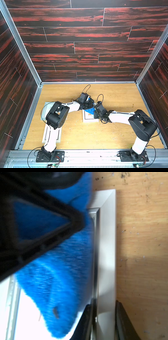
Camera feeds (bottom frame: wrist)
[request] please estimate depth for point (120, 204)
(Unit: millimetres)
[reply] 111 mm
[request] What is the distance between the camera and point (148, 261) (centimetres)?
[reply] 9.2 cm
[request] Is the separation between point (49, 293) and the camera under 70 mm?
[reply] no
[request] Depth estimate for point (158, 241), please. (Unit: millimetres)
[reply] 91 mm
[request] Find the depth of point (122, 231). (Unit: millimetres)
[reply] 106 mm
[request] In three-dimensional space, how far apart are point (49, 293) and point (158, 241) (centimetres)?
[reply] 12.3 cm
